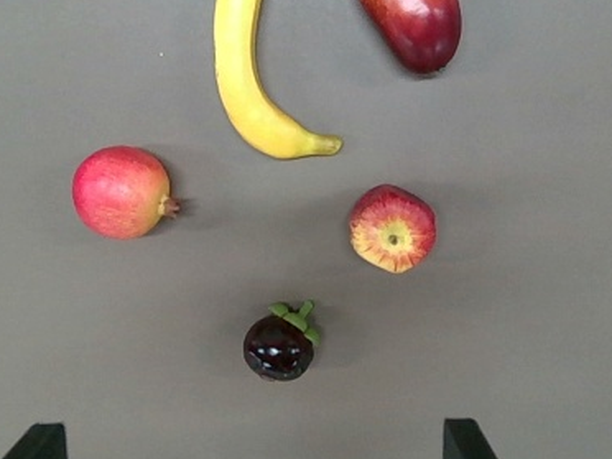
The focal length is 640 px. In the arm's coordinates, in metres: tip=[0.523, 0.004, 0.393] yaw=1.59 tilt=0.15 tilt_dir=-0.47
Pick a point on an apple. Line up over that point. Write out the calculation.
Apple: pixel (390, 221)
Spot straight below the gripper: (321, 162)
Gap right in the picture ≈ 0.056 m
Gap up in the picture ≈ -0.037 m
Picture right, in the arm's axes = (cos(yaw), sin(yaw)) = (cos(1.59), sin(1.59)) = (-0.019, 1.000)
Picture up, in the arm's axes = (-sin(yaw), cos(yaw)) = (-1.000, -0.019)
Move = gap right * picture right + gap up * picture up = 0.056 * (-0.019, 1.000) + (-0.037) * (-1.000, -0.019) = (0.036, 0.057) m
New position = tip + move = (0.523, 0.004) + (0.036, 0.057) = (0.559, 0.061) m
Length of the move = sqrt(0.036^2 + 0.057^2) = 0.067 m
Lined up before the move (within 0.02 m)? 0.067 >= 0.02, so no
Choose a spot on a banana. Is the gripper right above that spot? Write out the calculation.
Banana: pixel (259, 120)
Spot straight below the gripper: (321, 162)
Gap right in the picture ≈ -0.050 m
Gap up in the picture ≈ 0.040 m
Picture right, in the arm's axes = (cos(yaw), sin(yaw)) = (cos(1.59), sin(1.59)) = (-0.019, 1.000)
Picture up, in the arm's axes = (-sin(yaw), cos(yaw)) = (-1.000, -0.019)
Move = gap right * picture right + gap up * picture up = -0.050 * (-0.019, 1.000) + 0.040 * (-1.000, -0.019) = (-0.039, -0.051) m
New position = tip + move = (0.523, 0.004) + (-0.039, -0.051) = (0.484, -0.047) m
Length of the move = sqrt((-0.039)^2 + (-0.051)^2) = 0.064 m
Lined up (within 0.02 m)? 0.064 >= 0.02, so no
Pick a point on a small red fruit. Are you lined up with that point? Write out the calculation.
Small red fruit: pixel (120, 186)
Spot straight below the gripper: (321, 162)
Gap right in the picture ≈ -0.158 m
Gap up in the picture ≈ -0.007 m
Picture right, in the arm's axes = (cos(yaw), sin(yaw)) = (cos(1.59), sin(1.59)) = (-0.019, 1.000)
Picture up, in the arm's axes = (-sin(yaw), cos(yaw)) = (-1.000, -0.019)
Move = gap right * picture right + gap up * picture up = -0.158 * (-0.019, 1.000) + (-0.007) * (-1.000, -0.019) = (0.010, -0.158) m
New position = tip + move = (0.523, 0.004) + (0.010, -0.158) = (0.533, -0.154) m
Length of the move = sqrt(0.010^2 + (-0.158)^2) = 0.158 m
Lined up (within 0.02 m)? 0.158 >= 0.02, so no
